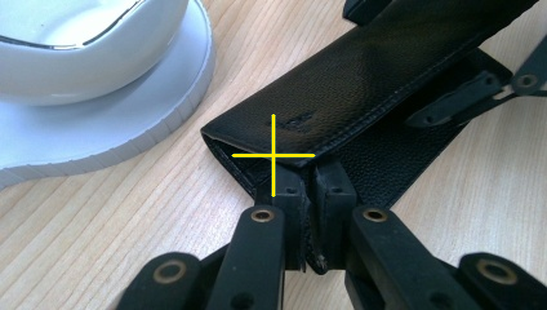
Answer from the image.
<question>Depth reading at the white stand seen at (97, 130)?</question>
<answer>15.1cm</answer>
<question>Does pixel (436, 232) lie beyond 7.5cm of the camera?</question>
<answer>yes</answer>
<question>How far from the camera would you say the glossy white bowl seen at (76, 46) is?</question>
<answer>10.3cm</answer>
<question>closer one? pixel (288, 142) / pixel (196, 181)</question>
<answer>pixel (288, 142)</answer>
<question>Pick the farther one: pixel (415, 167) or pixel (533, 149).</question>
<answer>pixel (533, 149)</answer>
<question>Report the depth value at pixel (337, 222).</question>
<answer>7.8cm</answer>
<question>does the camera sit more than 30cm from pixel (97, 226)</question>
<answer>no</answer>
